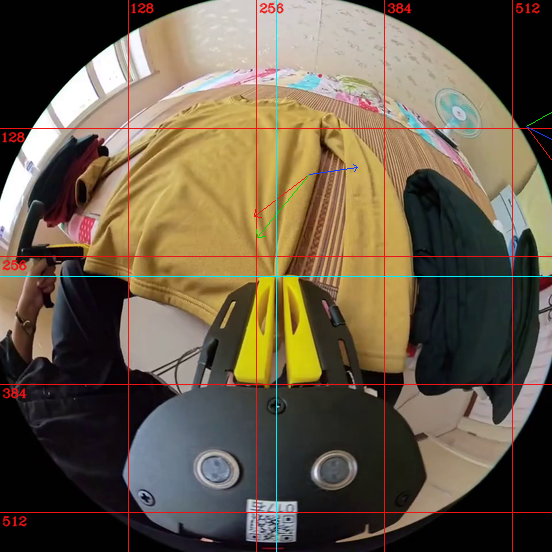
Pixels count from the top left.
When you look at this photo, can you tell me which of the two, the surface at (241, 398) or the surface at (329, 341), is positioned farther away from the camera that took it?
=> the surface at (329, 341)
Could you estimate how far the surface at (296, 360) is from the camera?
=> 6.5 centimeters
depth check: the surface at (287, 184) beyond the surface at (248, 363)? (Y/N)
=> Y
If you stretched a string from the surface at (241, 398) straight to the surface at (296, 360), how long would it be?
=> 2.8 centimeters
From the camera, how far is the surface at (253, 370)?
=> 6.1 centimeters
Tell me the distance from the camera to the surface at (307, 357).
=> 6.6 centimeters
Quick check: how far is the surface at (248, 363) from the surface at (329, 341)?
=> 3.9 centimeters
